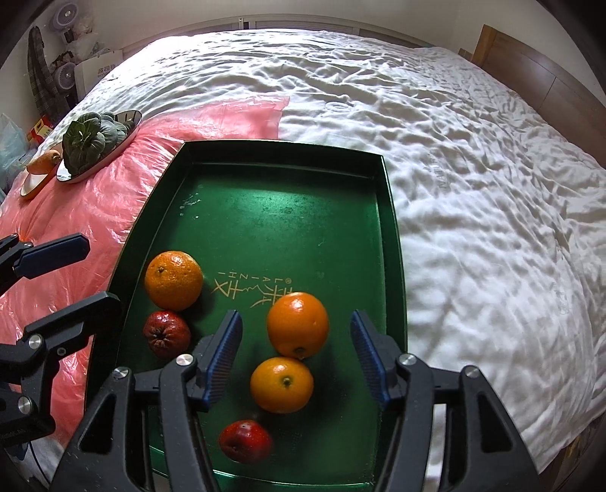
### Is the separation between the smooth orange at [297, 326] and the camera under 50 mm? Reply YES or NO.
NO

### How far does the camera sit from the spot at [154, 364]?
140 mm

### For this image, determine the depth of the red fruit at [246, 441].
97 mm

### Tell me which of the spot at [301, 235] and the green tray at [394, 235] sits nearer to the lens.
the green tray at [394, 235]

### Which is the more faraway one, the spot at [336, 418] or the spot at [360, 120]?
the spot at [360, 120]

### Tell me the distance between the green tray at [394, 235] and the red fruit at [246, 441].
174 mm

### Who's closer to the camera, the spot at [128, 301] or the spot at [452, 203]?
the spot at [128, 301]

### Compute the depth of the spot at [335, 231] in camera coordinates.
204 mm

